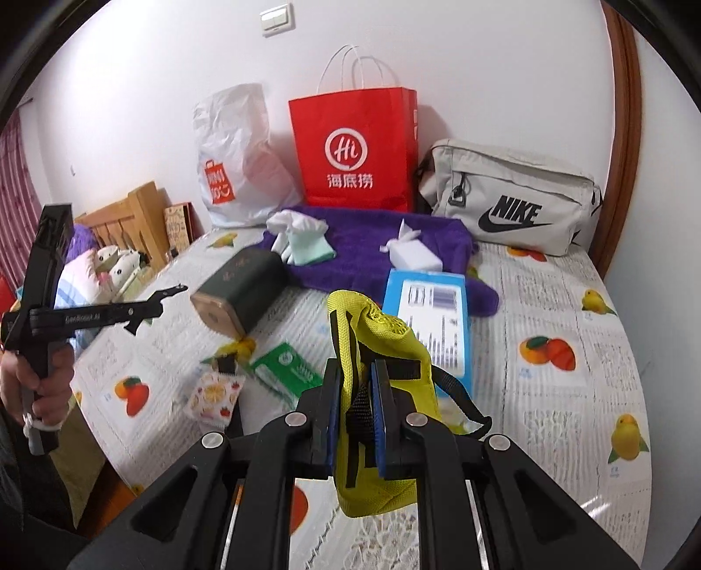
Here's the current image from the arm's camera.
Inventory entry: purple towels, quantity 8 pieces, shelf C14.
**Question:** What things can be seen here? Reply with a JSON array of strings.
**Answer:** ["black gripper", "yellow and black fabric item", "red paper bag", "white plastic bag", "light grey Nike bag", "purple towel", "dark green case", "blue and white box", "green packet", "fruit-print packet", "white tissues", "fruit-patterned tablecloth", "hand holding a black gripper device", "wall switch", "wooden headboard", "soft toys"]

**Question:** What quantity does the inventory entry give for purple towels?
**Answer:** 8 pieces

**Question:** Estimate depth: the fruit-print packet at pixel column 215, row 397. Measure in mm.
**Answer:** About 247mm.

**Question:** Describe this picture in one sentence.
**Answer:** A black gripper holds a yellow and black fabric item over a table with a fruit-patterned cloth, where bags, boxes, packets and a purple towel are laid out, while a hand holds another black gripper device at the left.

